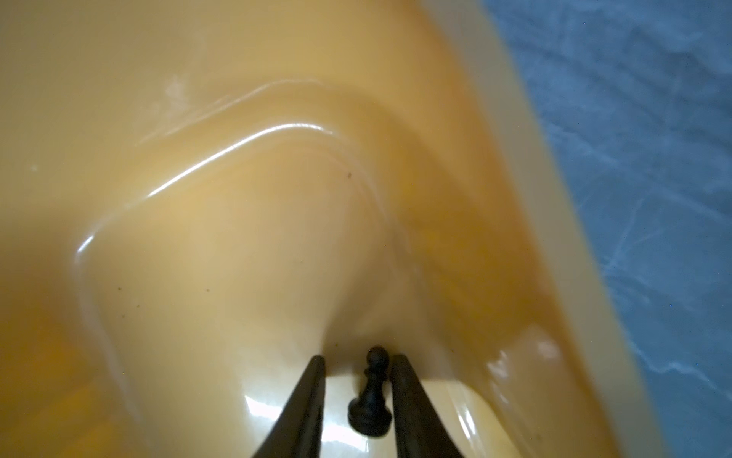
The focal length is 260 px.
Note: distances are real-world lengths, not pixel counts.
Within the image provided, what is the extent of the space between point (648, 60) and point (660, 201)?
4.4 centimetres

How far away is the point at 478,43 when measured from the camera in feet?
0.291

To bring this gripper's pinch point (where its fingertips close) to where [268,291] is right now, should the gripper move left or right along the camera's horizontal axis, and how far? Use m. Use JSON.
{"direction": "left", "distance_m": 0.034}

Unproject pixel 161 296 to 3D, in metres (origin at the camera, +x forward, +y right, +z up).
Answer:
(0.100, -0.076, -0.027)

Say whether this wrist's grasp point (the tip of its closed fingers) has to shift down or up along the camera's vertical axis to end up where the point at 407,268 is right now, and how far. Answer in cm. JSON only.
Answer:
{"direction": "up", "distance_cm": 3.4}

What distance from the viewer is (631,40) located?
0.084 m

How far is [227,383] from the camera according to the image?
0.103m

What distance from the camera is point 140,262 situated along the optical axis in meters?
0.098

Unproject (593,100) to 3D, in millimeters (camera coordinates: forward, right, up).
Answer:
(87, 80, 39)

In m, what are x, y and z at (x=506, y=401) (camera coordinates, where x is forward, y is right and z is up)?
(0.095, 0.055, -0.062)

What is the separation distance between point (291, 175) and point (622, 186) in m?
0.116

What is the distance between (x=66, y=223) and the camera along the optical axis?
91 millimetres

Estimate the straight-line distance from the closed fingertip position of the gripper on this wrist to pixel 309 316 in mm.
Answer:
25

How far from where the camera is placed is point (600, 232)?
9.0 cm

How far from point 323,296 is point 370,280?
19mm

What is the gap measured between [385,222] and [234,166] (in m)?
0.059

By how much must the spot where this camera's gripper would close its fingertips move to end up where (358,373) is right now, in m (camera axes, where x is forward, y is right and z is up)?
(0.004, 0.002, -0.004)

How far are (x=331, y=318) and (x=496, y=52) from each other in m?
0.108

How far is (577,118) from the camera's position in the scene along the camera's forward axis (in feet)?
0.287

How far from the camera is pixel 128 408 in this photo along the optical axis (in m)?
0.101

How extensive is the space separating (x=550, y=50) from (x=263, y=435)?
6.72 inches

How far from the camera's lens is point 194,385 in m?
0.103
